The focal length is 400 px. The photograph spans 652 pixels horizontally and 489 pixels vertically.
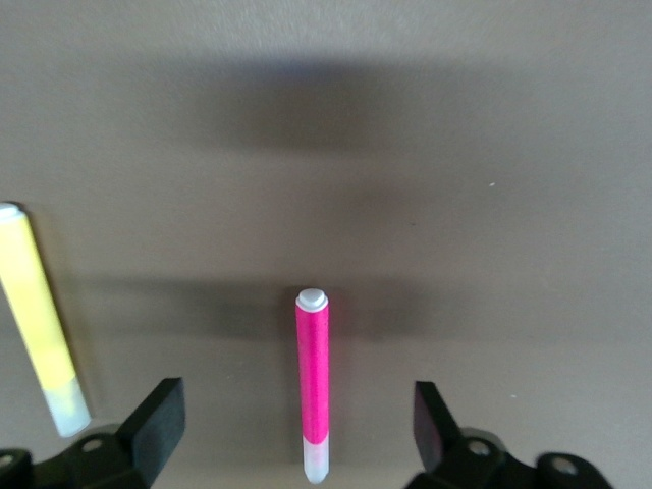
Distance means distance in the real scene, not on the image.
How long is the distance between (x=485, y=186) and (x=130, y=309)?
0.179 metres

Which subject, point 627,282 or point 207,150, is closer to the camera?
point 207,150

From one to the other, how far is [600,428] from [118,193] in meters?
0.302

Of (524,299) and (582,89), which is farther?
(524,299)

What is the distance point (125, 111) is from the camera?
0.513ft

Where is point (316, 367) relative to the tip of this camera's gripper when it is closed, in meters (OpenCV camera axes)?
(0.004, 0.003, 0.040)

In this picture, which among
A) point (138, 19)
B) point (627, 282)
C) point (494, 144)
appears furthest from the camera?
point (627, 282)

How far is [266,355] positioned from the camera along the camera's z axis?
0.691 ft

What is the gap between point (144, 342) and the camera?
20.5 centimetres

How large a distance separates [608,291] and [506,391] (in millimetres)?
78

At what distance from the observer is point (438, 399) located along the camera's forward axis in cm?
13.2

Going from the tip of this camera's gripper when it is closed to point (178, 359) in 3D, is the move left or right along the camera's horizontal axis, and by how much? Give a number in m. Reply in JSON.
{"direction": "left", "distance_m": 0.069}

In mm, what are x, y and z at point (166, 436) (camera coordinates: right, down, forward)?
(-55, 65, 132)

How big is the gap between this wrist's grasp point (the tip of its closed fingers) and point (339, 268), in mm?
58

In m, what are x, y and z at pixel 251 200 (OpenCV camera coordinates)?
(-0.034, -0.020, 0.174)

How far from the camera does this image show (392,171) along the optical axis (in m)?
0.170

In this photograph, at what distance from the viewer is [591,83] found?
0.156 meters

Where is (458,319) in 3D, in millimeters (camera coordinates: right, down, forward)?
(68, 38, 205)

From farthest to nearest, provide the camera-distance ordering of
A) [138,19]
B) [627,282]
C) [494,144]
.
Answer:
[627,282] → [494,144] → [138,19]

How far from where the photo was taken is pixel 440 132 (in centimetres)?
16.4

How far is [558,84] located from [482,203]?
0.181 ft

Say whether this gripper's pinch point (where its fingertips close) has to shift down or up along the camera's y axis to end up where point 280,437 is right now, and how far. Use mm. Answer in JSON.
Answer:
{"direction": "down", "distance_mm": 56}

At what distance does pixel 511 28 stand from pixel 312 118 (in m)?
0.083

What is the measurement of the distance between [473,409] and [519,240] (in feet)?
0.358

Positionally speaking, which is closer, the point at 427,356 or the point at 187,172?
the point at 187,172

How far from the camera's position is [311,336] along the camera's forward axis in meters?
0.194

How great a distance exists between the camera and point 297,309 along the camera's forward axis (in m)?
0.189
